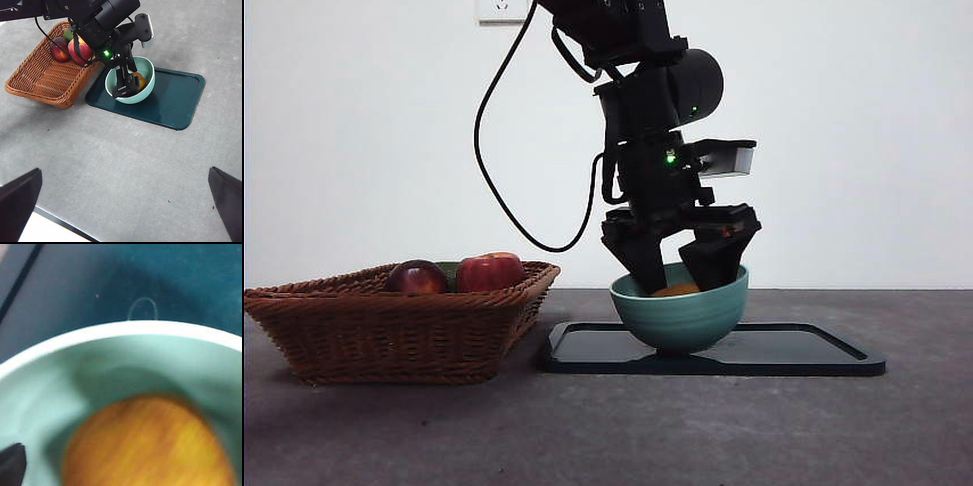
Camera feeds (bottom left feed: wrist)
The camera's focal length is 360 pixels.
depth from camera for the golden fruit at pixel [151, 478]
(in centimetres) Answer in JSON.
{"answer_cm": 10.7}

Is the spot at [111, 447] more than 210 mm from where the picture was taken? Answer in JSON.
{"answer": false}

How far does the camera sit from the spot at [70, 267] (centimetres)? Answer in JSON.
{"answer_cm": 16.0}

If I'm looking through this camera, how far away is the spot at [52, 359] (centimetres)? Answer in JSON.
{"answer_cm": 10.0}

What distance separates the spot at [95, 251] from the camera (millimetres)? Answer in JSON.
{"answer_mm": 158}

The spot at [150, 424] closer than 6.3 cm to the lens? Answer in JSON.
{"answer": false}

